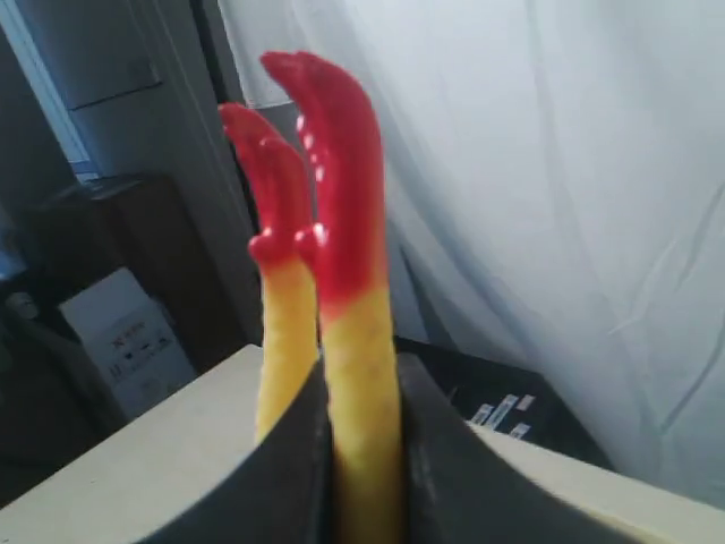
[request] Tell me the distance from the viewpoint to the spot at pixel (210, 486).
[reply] 59.4 cm
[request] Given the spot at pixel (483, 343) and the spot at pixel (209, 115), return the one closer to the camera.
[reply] The spot at pixel (483, 343)
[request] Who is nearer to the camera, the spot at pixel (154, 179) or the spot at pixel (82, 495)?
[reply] The spot at pixel (82, 495)
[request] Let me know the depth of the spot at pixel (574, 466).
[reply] 51.3 cm
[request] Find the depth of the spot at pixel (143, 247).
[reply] 157.7 cm
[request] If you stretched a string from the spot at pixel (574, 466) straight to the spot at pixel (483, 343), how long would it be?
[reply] 25.6 cm
